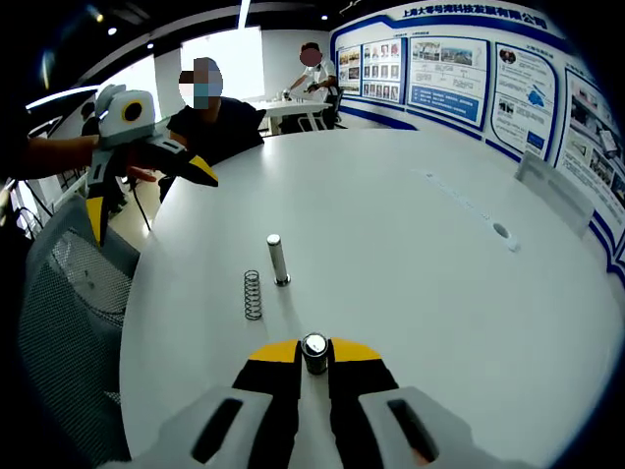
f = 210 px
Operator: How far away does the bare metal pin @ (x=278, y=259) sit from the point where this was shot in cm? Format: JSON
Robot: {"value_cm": 18.2}
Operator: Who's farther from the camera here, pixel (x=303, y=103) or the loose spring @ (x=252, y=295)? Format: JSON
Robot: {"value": "pixel (x=303, y=103)"}
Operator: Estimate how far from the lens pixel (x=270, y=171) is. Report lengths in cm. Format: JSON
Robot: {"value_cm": 43.2}
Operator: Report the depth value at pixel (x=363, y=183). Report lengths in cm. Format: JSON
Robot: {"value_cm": 37.5}
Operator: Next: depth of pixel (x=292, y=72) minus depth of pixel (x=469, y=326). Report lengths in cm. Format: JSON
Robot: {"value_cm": 316.4}
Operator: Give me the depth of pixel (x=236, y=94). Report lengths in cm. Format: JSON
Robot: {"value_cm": 327.5}
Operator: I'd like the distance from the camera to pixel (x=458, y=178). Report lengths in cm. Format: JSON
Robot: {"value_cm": 42.3}
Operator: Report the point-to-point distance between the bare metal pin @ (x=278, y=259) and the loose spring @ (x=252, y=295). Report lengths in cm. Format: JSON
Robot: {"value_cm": 5.1}
